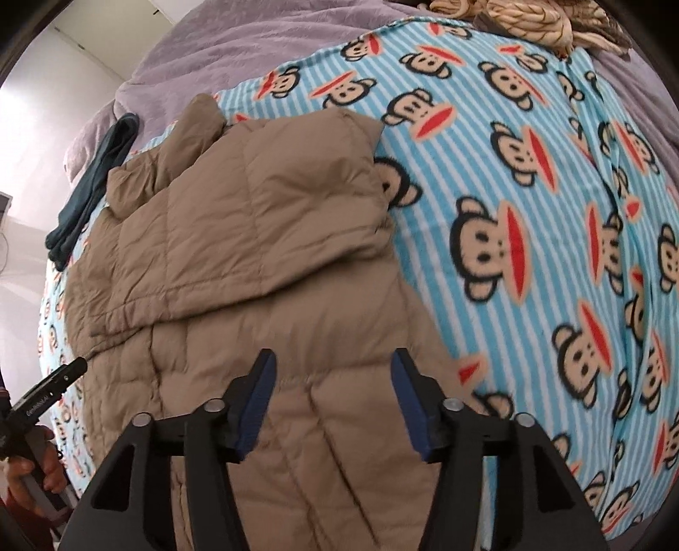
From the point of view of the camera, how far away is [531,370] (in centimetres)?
14.4

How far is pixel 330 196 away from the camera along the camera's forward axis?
186 mm

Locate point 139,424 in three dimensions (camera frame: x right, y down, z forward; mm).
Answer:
(-62, 43, 58)

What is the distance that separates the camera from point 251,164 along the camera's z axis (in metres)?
0.204

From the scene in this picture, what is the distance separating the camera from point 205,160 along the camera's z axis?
0.234 m

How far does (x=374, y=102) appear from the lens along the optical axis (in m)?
0.236

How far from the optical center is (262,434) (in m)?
0.165

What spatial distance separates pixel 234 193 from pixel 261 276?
0.079 metres

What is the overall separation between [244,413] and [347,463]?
0.108 m

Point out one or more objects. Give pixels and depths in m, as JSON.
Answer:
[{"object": "blanket", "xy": [530, 211], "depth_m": 0.166}, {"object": "jacket", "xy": [238, 237], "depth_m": 0.191}]

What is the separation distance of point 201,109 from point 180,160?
0.071m

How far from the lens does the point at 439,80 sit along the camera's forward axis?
0.212 m

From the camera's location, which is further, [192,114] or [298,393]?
[192,114]

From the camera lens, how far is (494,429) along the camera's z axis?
0.064m

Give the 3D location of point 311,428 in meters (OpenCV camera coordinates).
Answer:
(-0.015, 0.094, 0.156)

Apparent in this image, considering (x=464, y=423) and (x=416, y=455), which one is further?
(x=416, y=455)

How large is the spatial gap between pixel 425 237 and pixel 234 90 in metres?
0.403

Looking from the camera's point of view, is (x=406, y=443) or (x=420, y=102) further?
(x=420, y=102)
